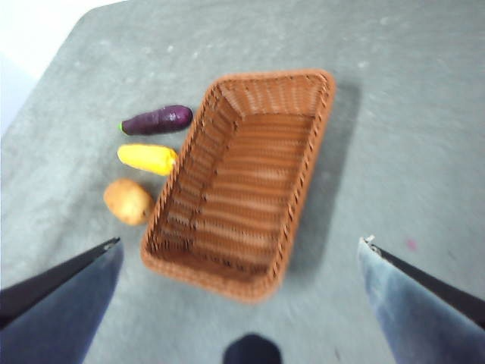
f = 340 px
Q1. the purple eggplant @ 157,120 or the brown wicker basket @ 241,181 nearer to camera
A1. the brown wicker basket

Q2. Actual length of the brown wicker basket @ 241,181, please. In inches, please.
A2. approximately 10.8 in

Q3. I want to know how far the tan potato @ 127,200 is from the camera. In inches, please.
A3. approximately 19.2 in

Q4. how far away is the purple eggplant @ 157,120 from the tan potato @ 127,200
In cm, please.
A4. approximately 15.4 cm

